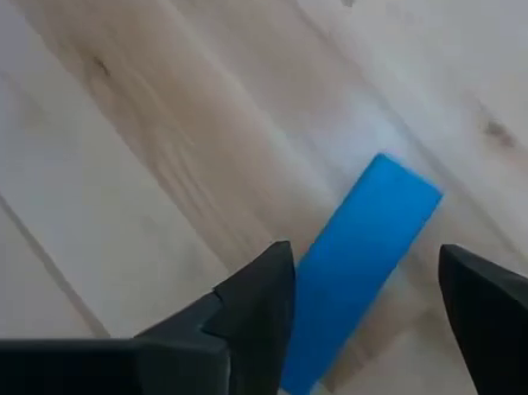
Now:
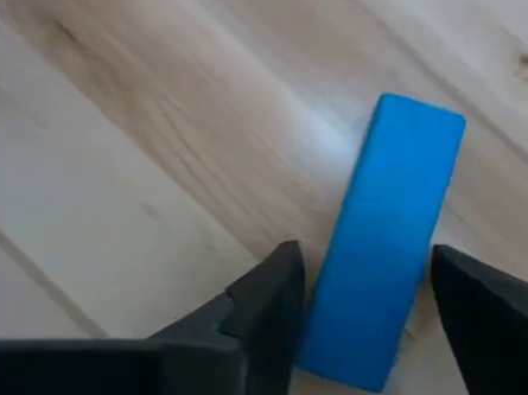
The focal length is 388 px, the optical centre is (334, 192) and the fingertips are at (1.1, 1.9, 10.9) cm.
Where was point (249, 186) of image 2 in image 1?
[235, 214]
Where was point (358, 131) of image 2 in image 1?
[338, 177]
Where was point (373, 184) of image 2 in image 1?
[348, 225]
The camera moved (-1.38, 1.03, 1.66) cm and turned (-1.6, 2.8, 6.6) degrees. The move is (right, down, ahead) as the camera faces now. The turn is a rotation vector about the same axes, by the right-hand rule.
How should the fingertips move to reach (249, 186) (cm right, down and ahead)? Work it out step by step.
Match in image 1: (235, 214)
Lens distortion: small
Without the rotation = (235, 214) rotated by (1.6, -2.8, -6.6) degrees = (217, 216)
Disparity in x = 217 - 249 = -32 px
Pixels from centre = 217 - 334 = -117 px
Depth = (focal length * move right - pixels from centre * move ahead) / disparity = (388 * (-1.38) - (-117) * 1.66) / (-32) = (-535.44 - (-194.22)) / (-32) = -341.22 / (-32) = 10.7 cm
Right of the camera = (x - centre x) * depth / focal length = (249 - 334) * 10.7 / 388 = -2.3 cm
Down from the camera = (y - centre y) * depth / focal length = (186 - 192) * 10.7 / 388 = -0.2 cm
From the fingertips = (right, down, depth) - fingertips = (-2.3, -0.2, 10.7) - (1.1, 1.9, 10.9) = (-3.4, -2.1, -0.2) cm
Between the fingers? no
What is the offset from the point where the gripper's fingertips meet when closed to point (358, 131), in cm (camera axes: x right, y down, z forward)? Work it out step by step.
Match in image 1: (338, 177)
Lens distortion: small
Without the rotation = (338, 177) rotated by (1.6, -2.8, -6.6) degrees = (317, 167)
Disparity in x = 317 - 358 = -41 px
Pixels from centre = 317 - 334 = -17 px
Depth = (focal length * move right - pixels from centre * move ahead) / disparity = (388 * (-1.38) - (-17) * 1.66) / (-41) = (-535.44 - (-28.22)) / (-41) = -507.22 / (-41) = 12.4 cm
Right of the camera = (x - centre x) * depth / focal length = (358 - 334) * 12.4 / 388 = 0.8 cm
Down from the camera = (y - centre y) * depth / focal length = (131 - 192) * 12.4 / 388 = -1.9 cm
From the fingertips = (right, down, depth) - fingertips = (0.8, -1.9, 12.4) - (1.1, 1.9, 10.9) = (-0.3, -3.8, 1.5) cm
Between the fingers? no
